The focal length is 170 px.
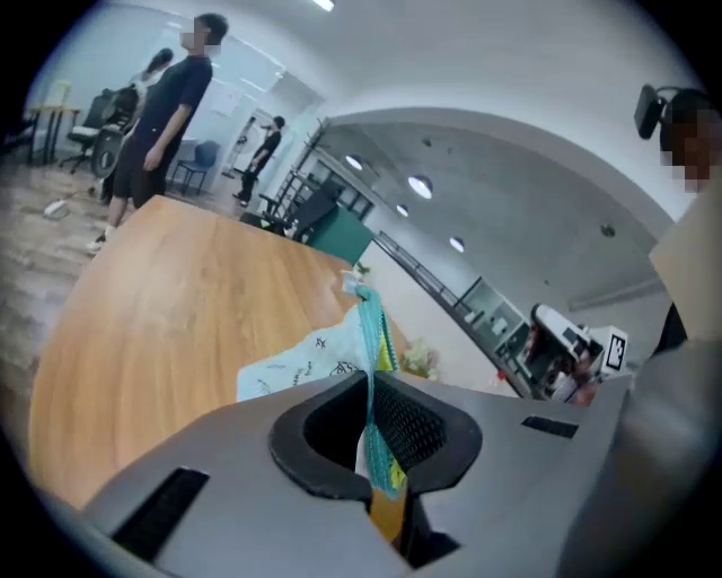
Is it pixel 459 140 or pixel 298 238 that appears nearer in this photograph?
pixel 298 238

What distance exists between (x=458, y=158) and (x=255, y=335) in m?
4.334

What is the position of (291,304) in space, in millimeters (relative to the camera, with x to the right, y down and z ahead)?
(-214, 44, 461)

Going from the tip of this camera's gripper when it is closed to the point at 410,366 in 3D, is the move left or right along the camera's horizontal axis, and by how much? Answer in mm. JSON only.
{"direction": "right", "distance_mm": 148}

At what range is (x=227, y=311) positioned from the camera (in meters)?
0.304

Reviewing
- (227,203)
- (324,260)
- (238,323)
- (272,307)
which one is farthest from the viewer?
(227,203)

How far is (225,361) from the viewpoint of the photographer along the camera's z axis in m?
0.231

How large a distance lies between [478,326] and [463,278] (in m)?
2.004

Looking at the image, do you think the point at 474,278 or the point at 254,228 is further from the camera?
the point at 474,278

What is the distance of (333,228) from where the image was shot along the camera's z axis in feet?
4.602

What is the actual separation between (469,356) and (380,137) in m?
5.495

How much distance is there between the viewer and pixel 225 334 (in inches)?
10.48

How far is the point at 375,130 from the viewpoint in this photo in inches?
144.63

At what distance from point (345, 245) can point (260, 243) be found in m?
0.780

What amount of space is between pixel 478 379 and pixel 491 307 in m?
6.891

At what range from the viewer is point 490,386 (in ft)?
1.713

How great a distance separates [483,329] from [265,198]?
7.413 m

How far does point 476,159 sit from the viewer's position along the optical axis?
2.492 metres

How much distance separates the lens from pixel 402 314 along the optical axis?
2.678 feet

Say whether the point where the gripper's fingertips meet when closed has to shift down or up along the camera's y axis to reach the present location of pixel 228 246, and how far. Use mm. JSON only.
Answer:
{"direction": "up", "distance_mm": 186}

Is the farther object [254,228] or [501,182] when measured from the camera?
[501,182]

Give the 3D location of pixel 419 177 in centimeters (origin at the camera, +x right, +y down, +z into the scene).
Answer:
(98.8, -210.4, 283.3)

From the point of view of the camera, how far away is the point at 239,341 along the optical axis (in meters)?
0.279

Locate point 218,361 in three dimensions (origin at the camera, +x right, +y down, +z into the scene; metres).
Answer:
(-0.252, 0.124, 0.223)

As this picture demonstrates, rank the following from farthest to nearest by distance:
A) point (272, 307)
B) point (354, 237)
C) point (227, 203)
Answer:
1. point (227, 203)
2. point (354, 237)
3. point (272, 307)

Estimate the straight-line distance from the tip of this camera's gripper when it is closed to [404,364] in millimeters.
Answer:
542

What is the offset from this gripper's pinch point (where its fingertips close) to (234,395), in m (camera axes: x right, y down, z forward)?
(-0.218, 0.116, 0.093)
